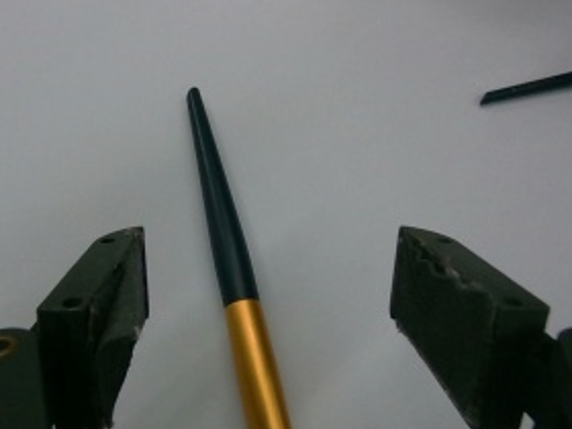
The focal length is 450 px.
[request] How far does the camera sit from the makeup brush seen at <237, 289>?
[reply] 15.5 centimetres.
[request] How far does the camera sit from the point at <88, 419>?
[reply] 6.8 centimetres.
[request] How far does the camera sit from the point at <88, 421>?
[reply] 6.8 centimetres.
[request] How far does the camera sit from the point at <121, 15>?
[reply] 23.4 centimetres.
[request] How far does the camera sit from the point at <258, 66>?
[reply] 22.3 centimetres.
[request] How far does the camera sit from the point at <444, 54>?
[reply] 23.9 centimetres.
